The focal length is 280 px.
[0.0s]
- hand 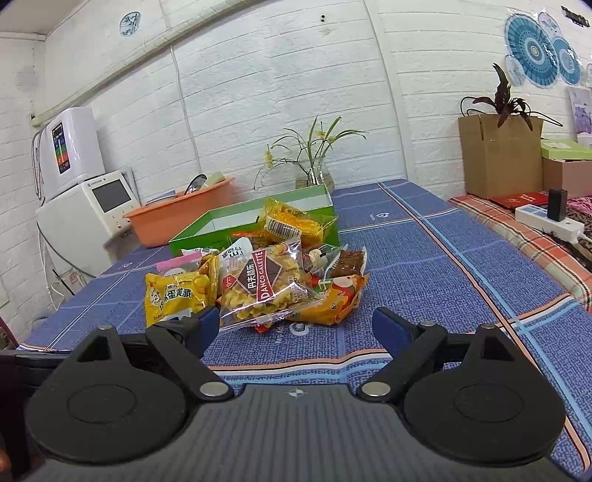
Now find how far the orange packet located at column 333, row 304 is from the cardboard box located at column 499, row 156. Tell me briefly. 0.729 metres or so.
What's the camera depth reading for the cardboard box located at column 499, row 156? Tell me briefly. Close to 0.612 metres.
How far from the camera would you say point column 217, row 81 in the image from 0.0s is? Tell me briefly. 0.764 metres.
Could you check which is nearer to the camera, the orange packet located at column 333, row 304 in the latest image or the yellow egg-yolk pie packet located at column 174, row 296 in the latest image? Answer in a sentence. That's the orange packet.
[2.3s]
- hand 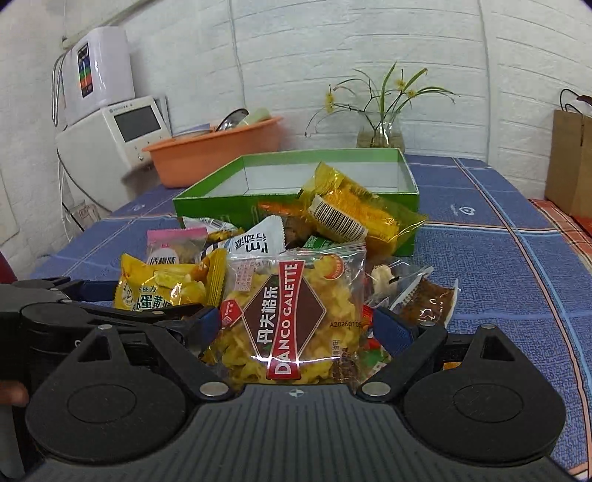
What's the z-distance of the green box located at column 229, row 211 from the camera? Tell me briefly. Estimated at 0.299 metres.
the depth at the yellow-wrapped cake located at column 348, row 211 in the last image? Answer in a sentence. It's roughly 0.212 metres from the lens.
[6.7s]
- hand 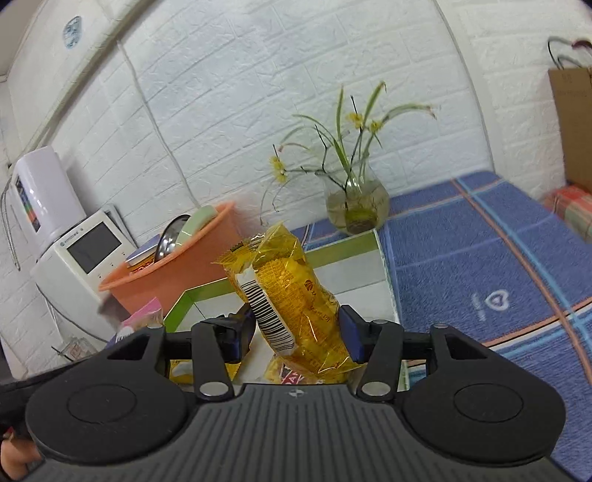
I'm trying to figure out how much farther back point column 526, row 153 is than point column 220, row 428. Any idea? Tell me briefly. About 0.368 metres.
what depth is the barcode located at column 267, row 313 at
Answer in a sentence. It's 0.119 metres away.
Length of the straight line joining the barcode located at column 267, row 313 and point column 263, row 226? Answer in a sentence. I get 0.525 metres.
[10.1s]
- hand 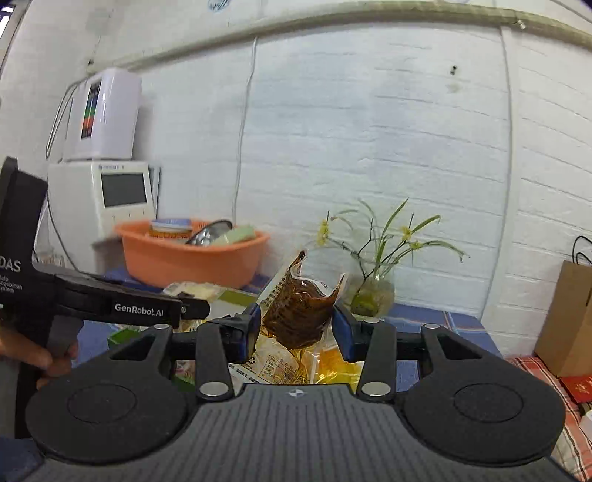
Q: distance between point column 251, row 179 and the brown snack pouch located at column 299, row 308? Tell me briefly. Close to 0.603 metres.
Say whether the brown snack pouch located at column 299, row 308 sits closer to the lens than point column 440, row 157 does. yes
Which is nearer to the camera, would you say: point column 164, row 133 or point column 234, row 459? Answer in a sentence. Point column 234, row 459 is closer.
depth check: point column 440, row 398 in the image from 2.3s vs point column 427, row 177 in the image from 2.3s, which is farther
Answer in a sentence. I'd go with point column 427, row 177 in the image from 2.3s.
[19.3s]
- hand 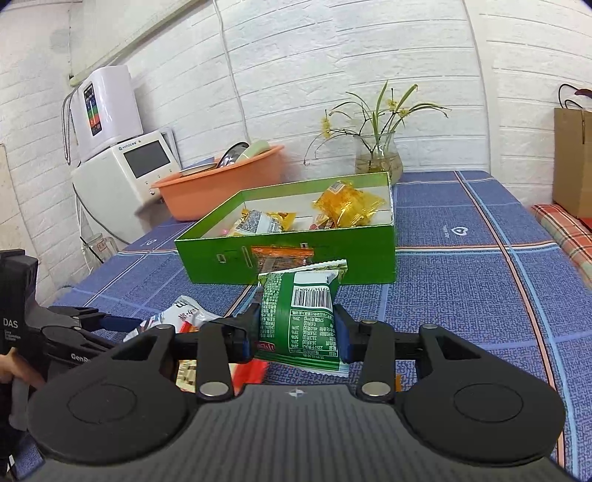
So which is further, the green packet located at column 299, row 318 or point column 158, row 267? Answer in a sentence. Point column 158, row 267 sits farther back.
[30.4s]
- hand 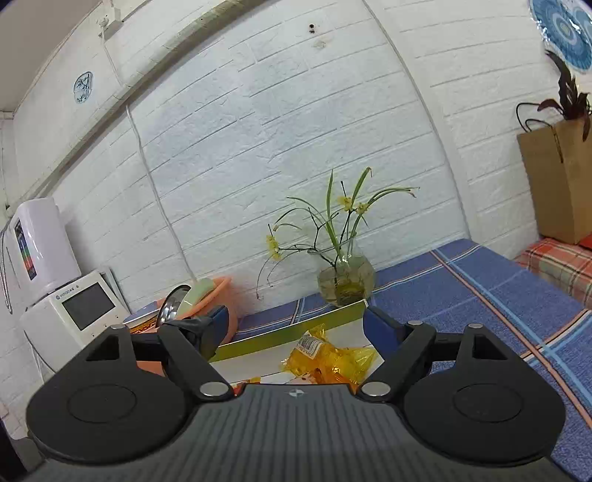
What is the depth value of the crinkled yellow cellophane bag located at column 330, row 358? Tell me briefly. Roughly 0.231 metres.
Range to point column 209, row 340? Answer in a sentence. I'd say 0.103 metres.
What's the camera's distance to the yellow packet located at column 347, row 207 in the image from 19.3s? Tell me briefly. About 0.328 metres.
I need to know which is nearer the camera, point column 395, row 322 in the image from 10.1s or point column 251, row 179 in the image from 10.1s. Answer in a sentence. That's point column 395, row 322 in the image from 10.1s.
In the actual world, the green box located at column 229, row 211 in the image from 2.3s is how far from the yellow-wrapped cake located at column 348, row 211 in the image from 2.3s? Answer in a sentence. It's about 0.145 metres.
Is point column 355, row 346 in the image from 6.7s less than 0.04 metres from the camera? no
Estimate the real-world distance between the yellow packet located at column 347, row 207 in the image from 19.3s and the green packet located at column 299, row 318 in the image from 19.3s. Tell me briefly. Approximately 0.230 metres.
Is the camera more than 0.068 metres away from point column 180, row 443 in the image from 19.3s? no
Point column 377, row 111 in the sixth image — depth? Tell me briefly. 0.520 metres or so.
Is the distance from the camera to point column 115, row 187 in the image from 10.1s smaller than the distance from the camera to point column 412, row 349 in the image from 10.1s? no
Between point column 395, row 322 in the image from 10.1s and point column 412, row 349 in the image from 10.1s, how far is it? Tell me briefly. Around 0.467 metres, point to point.
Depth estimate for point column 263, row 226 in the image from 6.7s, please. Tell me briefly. Looks like 0.636 metres.
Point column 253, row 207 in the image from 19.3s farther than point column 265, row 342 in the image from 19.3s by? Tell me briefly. Something like 0.400 metres.
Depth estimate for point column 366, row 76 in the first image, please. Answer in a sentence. The depth is 0.723 metres.
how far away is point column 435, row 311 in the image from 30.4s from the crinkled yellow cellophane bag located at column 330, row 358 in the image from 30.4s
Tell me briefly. About 0.204 metres.
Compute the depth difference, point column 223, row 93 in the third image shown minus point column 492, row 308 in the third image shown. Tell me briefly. Approximately 0.295 metres.
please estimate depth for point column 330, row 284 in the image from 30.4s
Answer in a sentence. The camera is 0.509 metres from point column 330, row 284 in the image from 30.4s.
